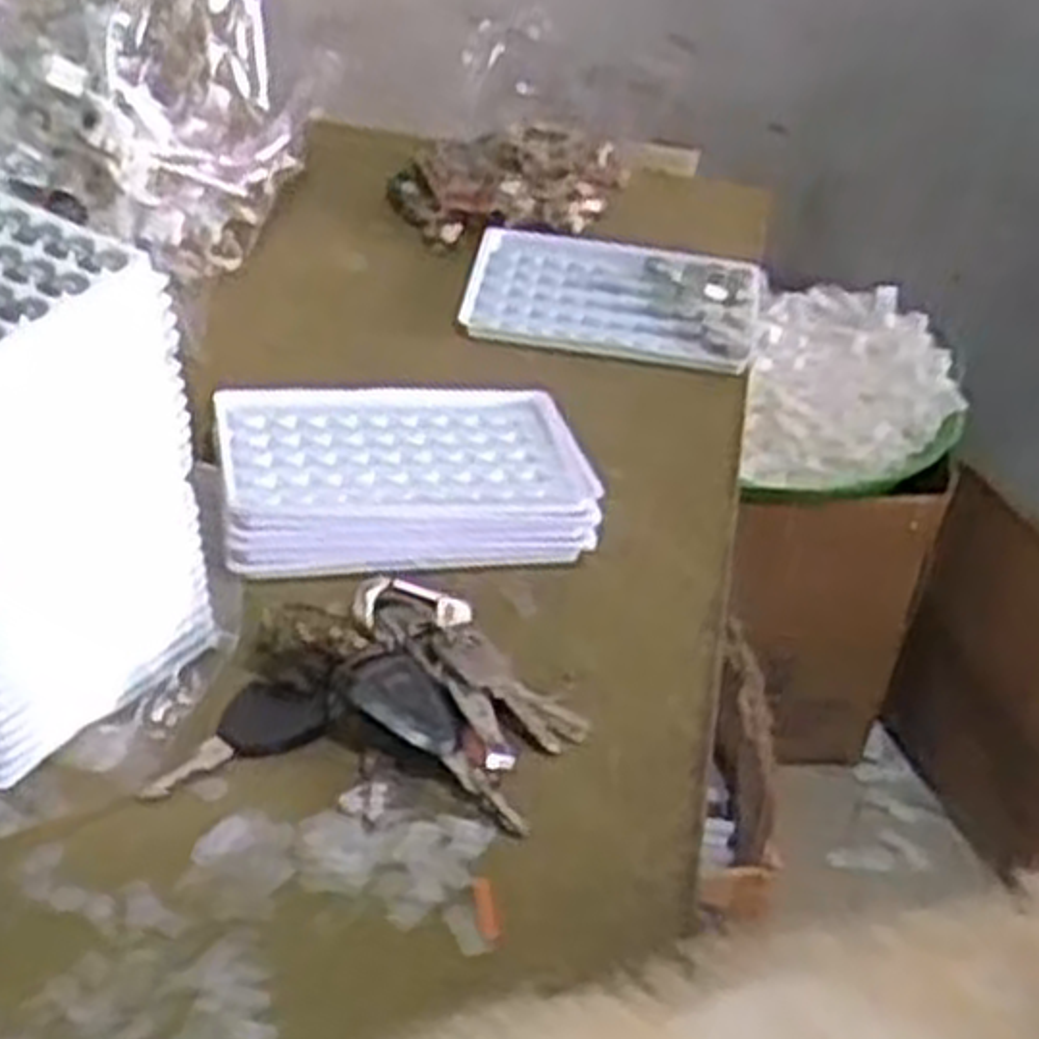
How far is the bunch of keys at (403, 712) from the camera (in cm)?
46.5
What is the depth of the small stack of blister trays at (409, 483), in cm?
55.6
